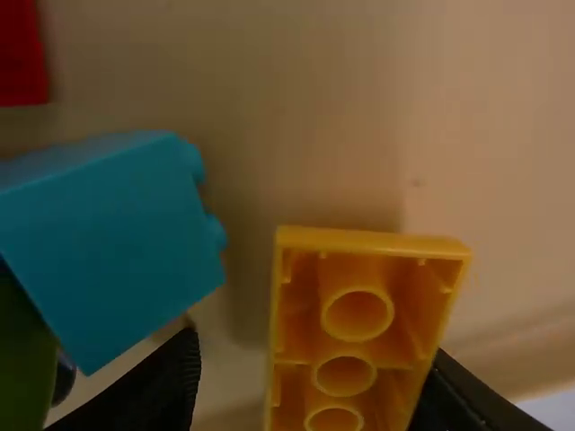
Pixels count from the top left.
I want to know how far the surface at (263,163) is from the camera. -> 75 millimetres
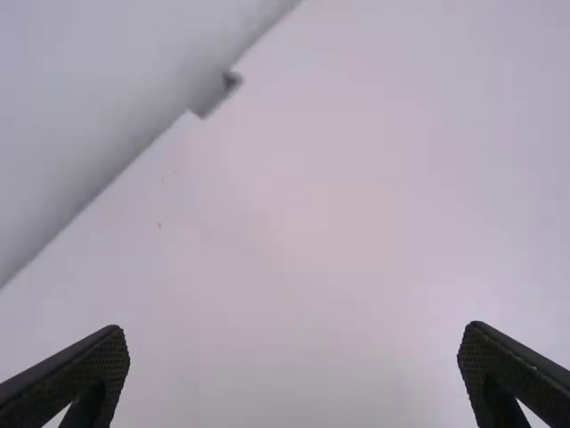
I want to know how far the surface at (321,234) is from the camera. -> 283 millimetres
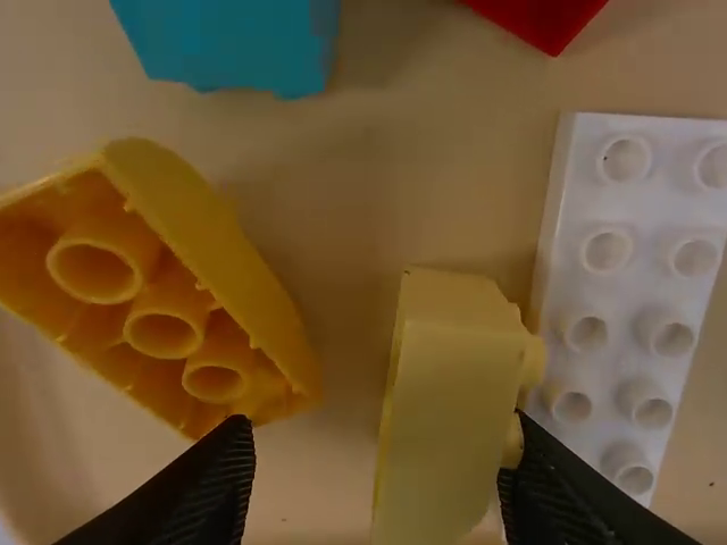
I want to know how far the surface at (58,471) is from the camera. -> 115 millimetres
